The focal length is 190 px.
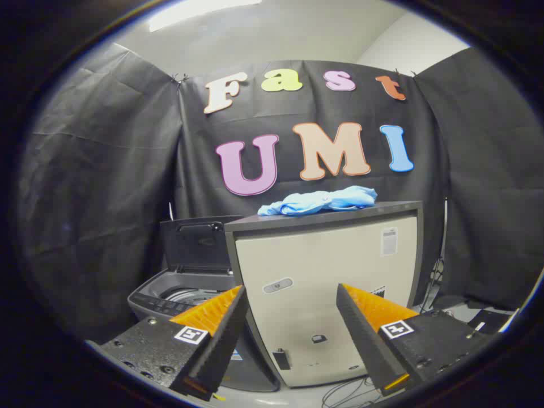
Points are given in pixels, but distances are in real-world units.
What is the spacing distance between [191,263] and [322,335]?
1.764 feet

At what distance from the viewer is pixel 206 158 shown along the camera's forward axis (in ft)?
2.744

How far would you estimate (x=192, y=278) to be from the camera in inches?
24.19

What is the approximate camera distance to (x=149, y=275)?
2.215 ft

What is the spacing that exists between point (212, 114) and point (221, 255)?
2.527 ft

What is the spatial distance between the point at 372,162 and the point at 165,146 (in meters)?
0.972

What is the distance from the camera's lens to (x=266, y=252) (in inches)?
11.57

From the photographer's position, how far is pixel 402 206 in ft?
0.883

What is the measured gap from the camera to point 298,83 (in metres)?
0.783

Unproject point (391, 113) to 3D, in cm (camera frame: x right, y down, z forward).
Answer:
(62.0, -57.5, 73.1)

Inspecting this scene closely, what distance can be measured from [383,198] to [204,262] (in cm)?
82.7

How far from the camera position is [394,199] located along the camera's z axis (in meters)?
0.745

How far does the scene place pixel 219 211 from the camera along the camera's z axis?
2.792 ft

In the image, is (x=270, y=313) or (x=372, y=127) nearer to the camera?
(x=270, y=313)

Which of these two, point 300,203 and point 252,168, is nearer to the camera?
point 300,203

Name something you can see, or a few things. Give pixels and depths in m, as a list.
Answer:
- grey top-loading washing machine (175, 294): 0.599 m
- crumpled light blue garment (320, 200): 0.303 m

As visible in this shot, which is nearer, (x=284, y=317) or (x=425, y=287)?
(x=284, y=317)

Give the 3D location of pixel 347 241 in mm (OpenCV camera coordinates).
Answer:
(122, 70, 281)
